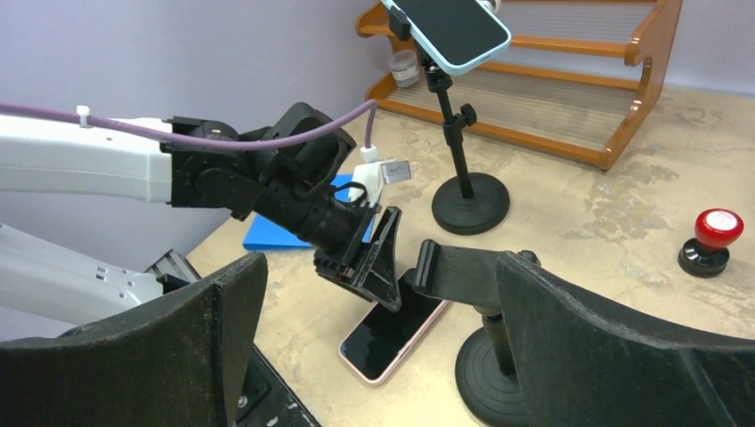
[request] If the red-topped knob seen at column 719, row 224 were picked up and set down at the phone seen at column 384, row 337, which way would it have moved across the image: left or right?
[reply] left
[request] Going by the picture alone, is the phone up or down from the red-topped knob? One word.
[reply] down
